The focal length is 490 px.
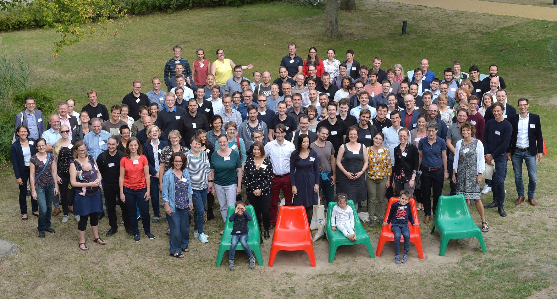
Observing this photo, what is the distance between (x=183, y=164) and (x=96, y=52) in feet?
42.4

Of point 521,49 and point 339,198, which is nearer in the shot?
point 339,198

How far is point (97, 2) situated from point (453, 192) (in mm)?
9311

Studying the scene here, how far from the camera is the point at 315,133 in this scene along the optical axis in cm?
830

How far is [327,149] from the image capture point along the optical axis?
316 inches

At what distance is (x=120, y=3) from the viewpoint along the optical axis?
70.5 feet

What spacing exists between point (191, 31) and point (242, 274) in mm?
15416

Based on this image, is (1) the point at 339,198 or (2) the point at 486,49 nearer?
(1) the point at 339,198

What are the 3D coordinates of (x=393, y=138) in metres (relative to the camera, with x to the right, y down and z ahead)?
(1.96, -0.19, 8.28)

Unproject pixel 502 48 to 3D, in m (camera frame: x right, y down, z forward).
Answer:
(8.35, -3.76, 18.08)

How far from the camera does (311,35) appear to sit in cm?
1973

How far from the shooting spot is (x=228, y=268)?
681 cm

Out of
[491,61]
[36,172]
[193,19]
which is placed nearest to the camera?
[36,172]

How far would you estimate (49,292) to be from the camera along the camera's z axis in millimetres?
6125

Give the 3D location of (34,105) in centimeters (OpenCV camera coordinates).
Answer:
(-458, -82, 912)

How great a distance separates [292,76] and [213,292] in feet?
22.1

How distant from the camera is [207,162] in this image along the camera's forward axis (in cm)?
766

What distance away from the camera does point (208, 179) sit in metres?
7.81

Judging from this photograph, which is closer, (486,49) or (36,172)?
(36,172)

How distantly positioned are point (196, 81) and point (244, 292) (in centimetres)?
670

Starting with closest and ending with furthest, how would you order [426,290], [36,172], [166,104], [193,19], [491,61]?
[426,290]
[36,172]
[166,104]
[491,61]
[193,19]

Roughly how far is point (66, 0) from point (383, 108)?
7.70 metres

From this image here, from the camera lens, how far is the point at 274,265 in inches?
271
